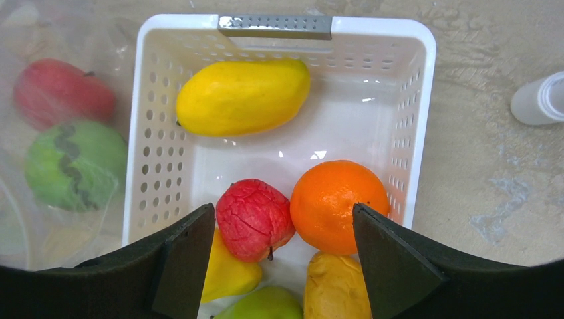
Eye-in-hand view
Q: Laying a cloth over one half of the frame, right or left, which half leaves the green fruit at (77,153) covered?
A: left
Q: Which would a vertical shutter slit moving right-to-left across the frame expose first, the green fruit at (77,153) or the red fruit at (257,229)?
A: the red fruit
